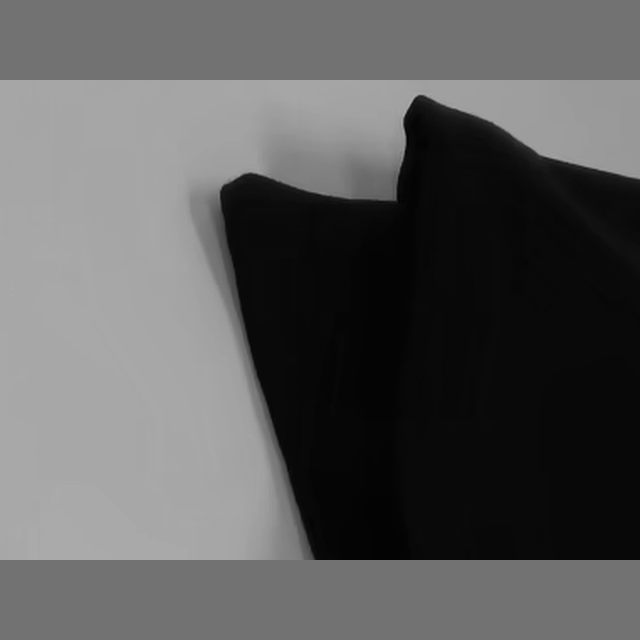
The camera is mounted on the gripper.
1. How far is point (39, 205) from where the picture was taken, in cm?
25.6 centimetres
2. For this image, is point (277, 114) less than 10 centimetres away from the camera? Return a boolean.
false
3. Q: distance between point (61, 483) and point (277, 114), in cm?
14.4 centimetres
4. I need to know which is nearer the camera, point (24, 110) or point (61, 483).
point (61, 483)
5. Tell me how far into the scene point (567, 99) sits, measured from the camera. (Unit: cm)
38.0 centimetres
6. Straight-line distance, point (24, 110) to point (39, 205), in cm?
3.3 centimetres
